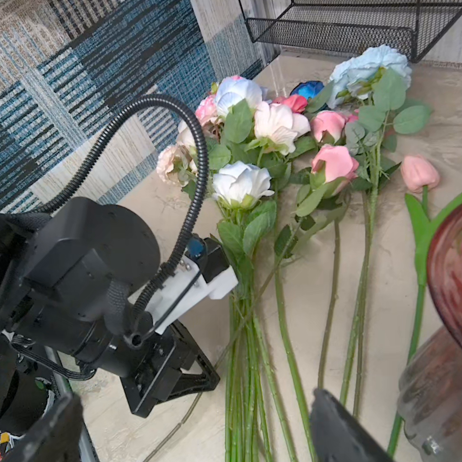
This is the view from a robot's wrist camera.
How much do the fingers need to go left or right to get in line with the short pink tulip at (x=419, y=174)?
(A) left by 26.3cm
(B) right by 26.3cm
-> (B)
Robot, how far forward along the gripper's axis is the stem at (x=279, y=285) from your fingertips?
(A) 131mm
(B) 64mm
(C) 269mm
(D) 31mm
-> (C)
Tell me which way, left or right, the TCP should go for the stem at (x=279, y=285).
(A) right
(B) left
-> (A)
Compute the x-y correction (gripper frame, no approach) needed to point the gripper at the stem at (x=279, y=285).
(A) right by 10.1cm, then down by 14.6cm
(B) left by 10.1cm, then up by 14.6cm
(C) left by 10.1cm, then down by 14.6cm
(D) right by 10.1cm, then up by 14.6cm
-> (A)
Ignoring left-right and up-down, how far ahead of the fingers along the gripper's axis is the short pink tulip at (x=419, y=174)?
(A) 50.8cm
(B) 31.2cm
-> (B)
